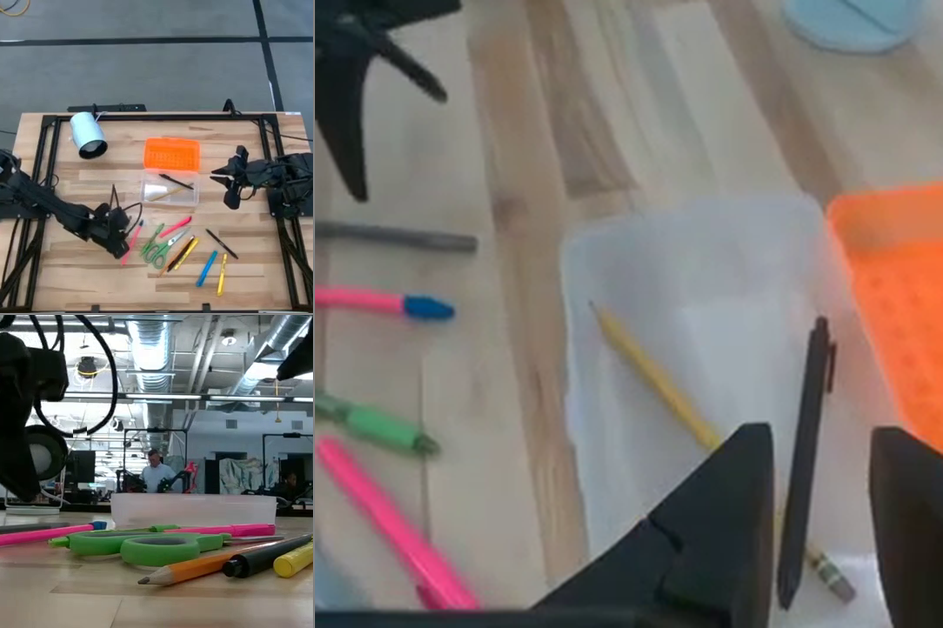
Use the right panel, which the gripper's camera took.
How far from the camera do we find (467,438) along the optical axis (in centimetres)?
36.2

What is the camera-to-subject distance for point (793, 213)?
1.268 feet

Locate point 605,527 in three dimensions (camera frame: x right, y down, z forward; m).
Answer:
(-0.009, 0.089, 0.321)

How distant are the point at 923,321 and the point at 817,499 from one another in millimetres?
115

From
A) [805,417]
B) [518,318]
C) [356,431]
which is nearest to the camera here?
[805,417]

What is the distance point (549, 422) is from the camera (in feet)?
1.19

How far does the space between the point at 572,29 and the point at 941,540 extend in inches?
21.22

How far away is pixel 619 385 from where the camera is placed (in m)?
0.37

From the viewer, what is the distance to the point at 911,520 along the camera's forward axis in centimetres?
8.1

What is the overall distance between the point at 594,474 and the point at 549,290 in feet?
0.41

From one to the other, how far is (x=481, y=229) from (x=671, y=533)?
1.269ft

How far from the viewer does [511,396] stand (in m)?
0.37

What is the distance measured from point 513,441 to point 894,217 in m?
0.23

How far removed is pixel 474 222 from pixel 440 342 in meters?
0.08

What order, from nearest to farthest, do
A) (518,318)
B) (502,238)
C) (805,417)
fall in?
(805,417), (518,318), (502,238)

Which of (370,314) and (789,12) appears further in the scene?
(789,12)

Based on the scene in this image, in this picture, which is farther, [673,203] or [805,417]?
[673,203]

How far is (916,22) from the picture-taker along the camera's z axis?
52.4 cm

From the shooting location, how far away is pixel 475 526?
336 mm

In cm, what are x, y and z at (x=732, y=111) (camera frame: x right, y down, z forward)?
(6.7, -13.0, 49.2)

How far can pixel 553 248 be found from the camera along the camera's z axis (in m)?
0.43

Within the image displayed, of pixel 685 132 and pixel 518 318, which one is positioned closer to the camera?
pixel 518 318

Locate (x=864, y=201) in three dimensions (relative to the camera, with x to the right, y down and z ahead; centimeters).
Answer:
(12.4, -5.9, 39.1)
